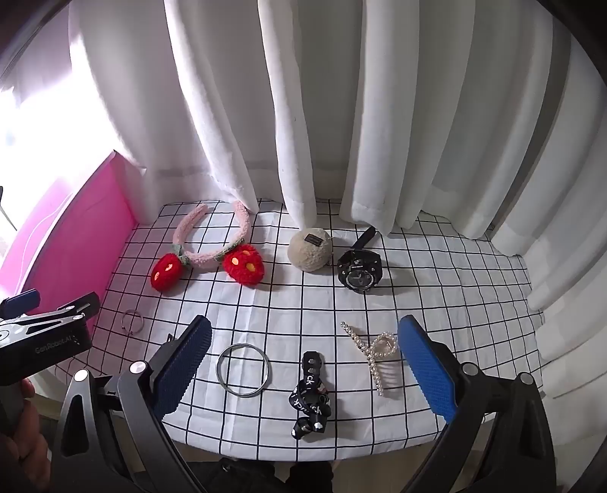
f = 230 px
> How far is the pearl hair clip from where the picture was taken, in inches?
11.4
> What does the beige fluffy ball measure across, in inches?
2.7
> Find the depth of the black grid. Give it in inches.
13.7
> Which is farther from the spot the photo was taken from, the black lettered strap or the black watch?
black watch
